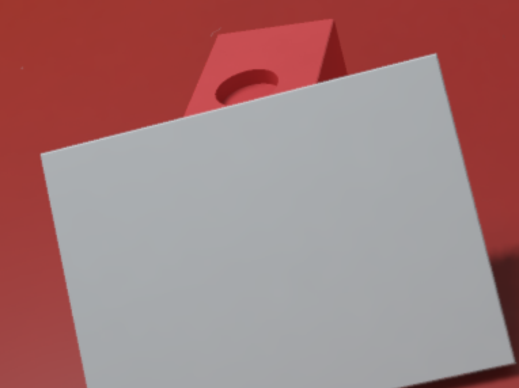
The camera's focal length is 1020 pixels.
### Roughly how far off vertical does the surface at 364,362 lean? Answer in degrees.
44 deg

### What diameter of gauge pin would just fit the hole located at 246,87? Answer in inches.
1.0 in

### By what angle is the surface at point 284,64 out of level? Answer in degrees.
0 deg

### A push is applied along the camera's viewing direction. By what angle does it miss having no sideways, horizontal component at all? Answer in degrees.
54 deg

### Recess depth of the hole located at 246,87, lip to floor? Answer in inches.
0.3 in

